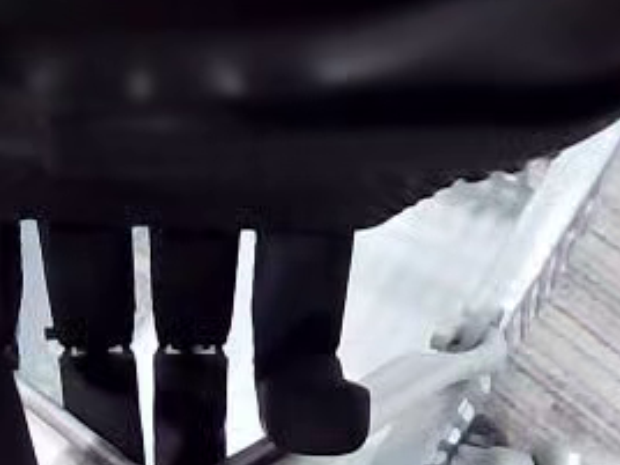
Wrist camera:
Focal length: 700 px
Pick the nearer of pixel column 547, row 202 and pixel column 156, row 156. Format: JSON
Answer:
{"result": "pixel column 156, row 156"}
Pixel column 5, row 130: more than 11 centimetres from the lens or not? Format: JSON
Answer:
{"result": false}
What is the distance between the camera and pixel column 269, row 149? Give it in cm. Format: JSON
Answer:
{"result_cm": 6}
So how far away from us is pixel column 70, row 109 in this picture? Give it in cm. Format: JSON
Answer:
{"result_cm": 5}
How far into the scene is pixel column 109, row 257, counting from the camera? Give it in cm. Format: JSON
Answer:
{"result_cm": 12}
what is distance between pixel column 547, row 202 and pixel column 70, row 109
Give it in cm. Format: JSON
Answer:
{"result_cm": 21}
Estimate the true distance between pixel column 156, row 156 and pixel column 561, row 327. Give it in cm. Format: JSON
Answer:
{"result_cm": 58}
